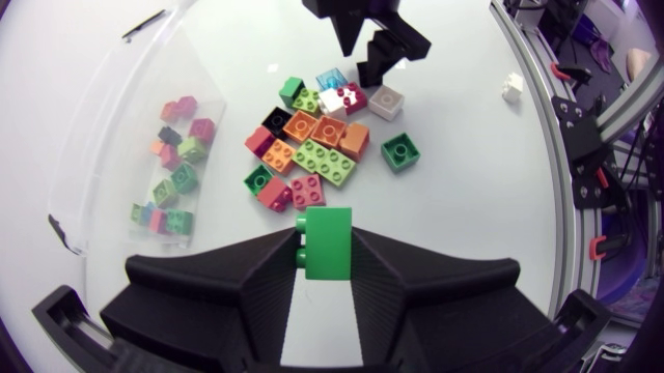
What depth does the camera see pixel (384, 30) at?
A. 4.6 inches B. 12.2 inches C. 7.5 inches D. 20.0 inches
C. 7.5 inches
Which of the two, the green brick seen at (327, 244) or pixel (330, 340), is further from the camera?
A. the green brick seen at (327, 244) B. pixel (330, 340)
B. pixel (330, 340)
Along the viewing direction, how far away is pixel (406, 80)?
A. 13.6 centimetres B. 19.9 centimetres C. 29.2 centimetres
C. 29.2 centimetres
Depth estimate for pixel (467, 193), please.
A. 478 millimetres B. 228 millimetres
B. 228 millimetres
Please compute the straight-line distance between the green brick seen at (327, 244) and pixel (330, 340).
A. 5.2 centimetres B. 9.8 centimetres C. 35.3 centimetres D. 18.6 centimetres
D. 18.6 centimetres
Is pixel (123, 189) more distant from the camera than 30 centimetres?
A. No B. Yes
A. No
